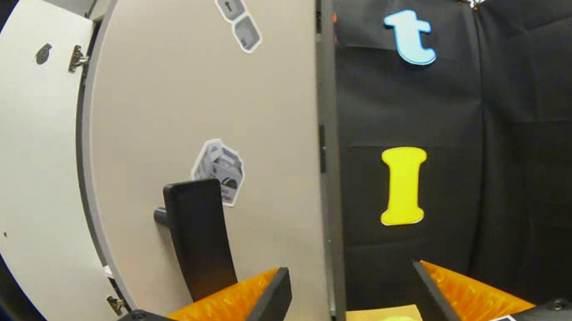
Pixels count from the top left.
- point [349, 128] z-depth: 35.6 in
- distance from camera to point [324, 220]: 12.7 in
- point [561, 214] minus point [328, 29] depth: 6.5 in
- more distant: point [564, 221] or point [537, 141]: point [537, 141]
